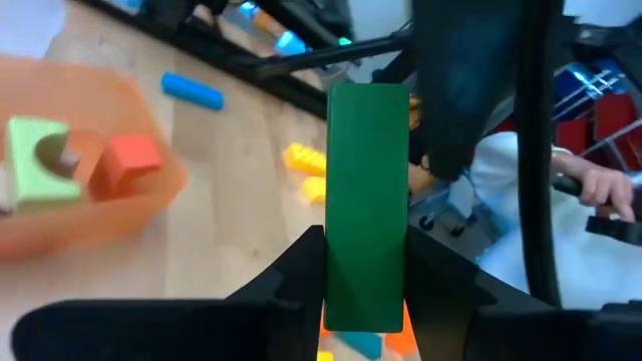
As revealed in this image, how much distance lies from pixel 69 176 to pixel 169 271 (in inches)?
4.07

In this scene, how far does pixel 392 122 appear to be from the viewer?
95mm

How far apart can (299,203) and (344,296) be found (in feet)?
1.153

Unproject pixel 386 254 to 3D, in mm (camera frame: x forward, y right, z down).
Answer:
(94, 18, 20)

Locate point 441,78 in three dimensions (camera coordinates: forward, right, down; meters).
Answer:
(0.075, 0.027, -0.024)

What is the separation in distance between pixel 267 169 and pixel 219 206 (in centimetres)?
10.7

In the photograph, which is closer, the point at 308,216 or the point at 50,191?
the point at 50,191

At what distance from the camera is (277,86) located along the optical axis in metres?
0.569

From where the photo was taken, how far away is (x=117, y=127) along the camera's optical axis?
260 millimetres

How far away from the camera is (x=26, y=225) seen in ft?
0.615

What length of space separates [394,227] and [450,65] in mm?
45

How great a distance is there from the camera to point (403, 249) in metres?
0.093

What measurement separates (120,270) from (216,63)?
13.90 inches

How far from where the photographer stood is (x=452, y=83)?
7.5 centimetres

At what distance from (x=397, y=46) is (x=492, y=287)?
543 mm

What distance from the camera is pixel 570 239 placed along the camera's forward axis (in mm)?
597

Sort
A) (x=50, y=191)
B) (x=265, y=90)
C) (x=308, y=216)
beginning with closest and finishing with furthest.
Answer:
(x=50, y=191), (x=308, y=216), (x=265, y=90)

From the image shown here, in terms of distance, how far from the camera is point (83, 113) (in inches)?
9.87

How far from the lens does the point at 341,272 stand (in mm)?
94

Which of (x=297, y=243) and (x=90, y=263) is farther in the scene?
(x=90, y=263)

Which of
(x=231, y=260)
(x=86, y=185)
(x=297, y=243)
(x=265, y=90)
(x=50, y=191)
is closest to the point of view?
(x=297, y=243)

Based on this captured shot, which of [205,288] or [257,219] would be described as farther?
[257,219]

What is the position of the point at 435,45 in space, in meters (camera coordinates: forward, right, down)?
(0.072, 0.025, -0.031)
